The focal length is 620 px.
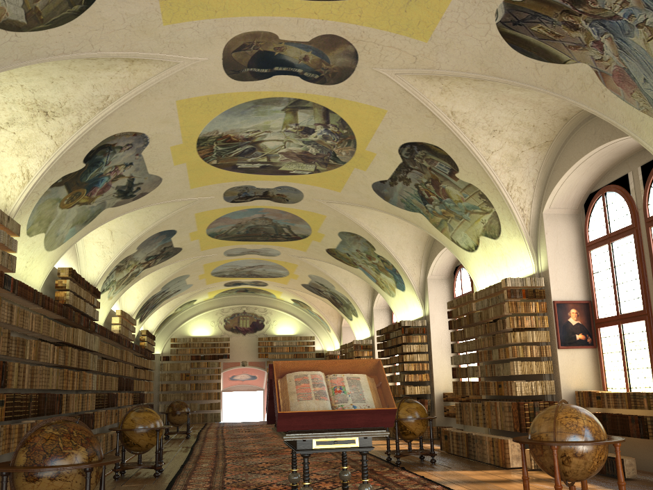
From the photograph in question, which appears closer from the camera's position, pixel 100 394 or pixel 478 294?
pixel 478 294

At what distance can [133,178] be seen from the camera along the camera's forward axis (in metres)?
14.7

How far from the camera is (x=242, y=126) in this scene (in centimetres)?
1387

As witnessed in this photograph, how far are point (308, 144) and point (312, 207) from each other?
16.0ft

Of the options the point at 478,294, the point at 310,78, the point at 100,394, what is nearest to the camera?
the point at 310,78

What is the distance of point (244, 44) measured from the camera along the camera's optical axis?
10.6 m

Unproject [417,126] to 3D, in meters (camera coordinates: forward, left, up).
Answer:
(12.90, -1.89, 2.47)

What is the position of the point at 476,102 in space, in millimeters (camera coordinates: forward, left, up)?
(11821, -2857, 2716)

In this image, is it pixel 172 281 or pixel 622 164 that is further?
pixel 172 281

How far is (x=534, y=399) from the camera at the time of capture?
1275 centimetres

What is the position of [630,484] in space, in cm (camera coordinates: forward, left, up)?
(991, -493, -388)

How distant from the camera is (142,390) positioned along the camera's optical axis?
2861 centimetres

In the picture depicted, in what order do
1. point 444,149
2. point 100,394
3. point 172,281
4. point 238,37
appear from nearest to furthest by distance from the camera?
1. point 238,37
2. point 444,149
3. point 100,394
4. point 172,281

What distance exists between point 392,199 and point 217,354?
74.4 ft

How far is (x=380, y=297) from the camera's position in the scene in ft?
91.5

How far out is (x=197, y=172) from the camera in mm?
16031

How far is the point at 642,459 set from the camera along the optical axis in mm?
11374

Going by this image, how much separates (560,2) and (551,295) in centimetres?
644

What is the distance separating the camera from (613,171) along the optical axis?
488 inches

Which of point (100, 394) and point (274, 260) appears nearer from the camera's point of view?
point (100, 394)

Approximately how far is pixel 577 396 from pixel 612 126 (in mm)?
5326

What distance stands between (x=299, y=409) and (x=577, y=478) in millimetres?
3452

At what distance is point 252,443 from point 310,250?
27.2ft
